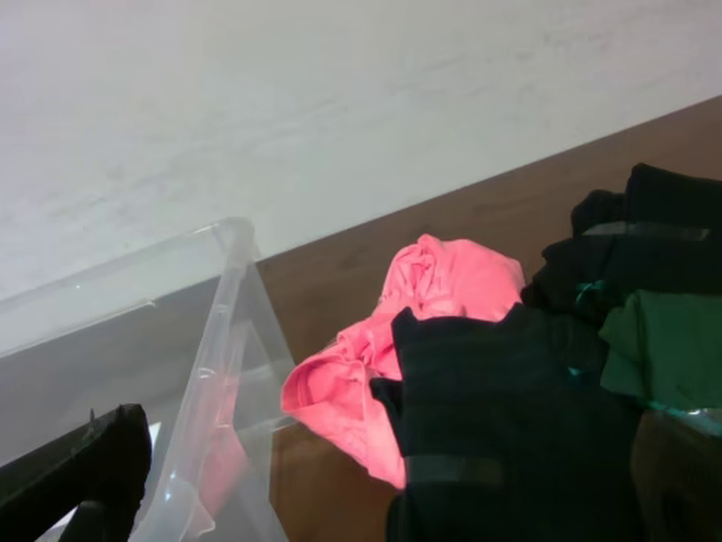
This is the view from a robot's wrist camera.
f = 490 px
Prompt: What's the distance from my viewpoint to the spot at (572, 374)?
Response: 26.2cm

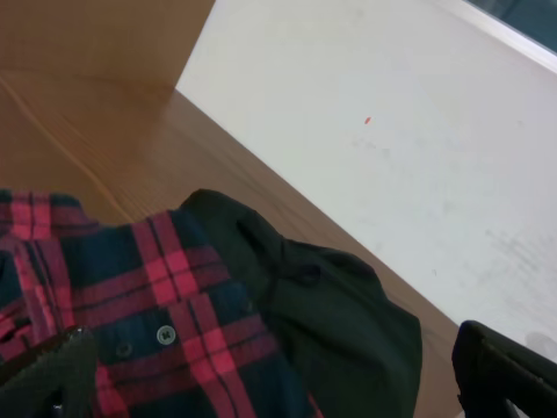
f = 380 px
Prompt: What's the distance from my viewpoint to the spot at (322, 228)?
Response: 59.6cm

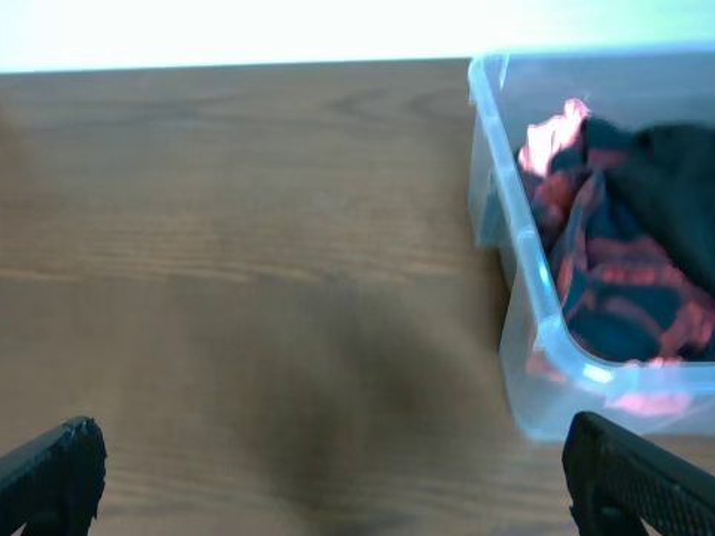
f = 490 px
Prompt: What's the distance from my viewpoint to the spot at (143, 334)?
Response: 37.6cm

